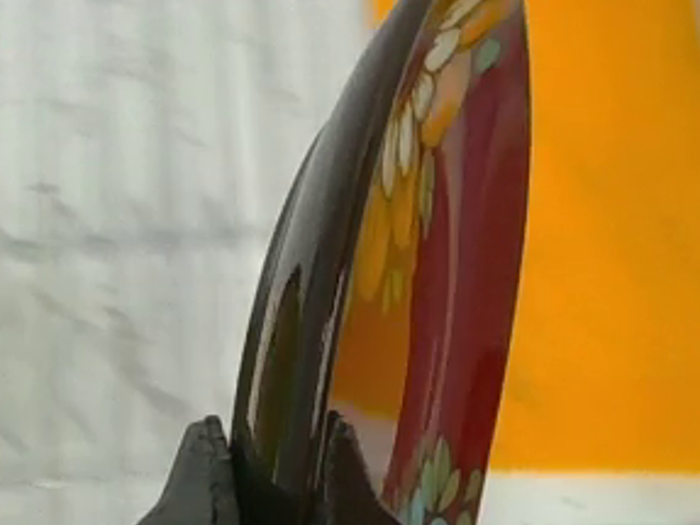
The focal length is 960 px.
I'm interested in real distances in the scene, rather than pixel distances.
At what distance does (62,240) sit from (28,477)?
115 millimetres

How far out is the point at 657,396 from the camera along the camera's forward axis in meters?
0.461

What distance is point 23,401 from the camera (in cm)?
41.6

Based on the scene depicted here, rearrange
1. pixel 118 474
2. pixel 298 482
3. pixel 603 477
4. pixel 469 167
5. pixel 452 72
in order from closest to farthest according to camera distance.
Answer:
pixel 298 482 → pixel 452 72 → pixel 469 167 → pixel 118 474 → pixel 603 477

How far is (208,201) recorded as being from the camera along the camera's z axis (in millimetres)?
472

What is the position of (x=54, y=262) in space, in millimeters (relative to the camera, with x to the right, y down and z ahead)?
(-140, 0, 446)

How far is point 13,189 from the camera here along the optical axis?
0.458 meters

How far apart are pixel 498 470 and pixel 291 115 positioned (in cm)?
20.7

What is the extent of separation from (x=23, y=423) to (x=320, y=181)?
335 millimetres

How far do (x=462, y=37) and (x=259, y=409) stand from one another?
86 mm

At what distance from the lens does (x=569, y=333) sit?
18.47 inches

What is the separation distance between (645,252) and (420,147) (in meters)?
0.346

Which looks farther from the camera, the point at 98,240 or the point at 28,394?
the point at 98,240

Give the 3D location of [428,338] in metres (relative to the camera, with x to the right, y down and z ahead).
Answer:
(0.016, 0.016, 0.199)

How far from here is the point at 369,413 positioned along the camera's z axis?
6.96 inches

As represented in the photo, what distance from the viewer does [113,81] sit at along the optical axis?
493 millimetres

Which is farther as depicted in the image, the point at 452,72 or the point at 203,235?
the point at 203,235

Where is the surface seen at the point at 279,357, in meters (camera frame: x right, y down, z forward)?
(-0.008, 0.011, 0.112)

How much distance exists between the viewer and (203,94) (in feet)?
1.632

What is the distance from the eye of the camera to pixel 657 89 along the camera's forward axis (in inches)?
20.87

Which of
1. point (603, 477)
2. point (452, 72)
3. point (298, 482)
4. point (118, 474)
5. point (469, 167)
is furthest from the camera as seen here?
point (603, 477)
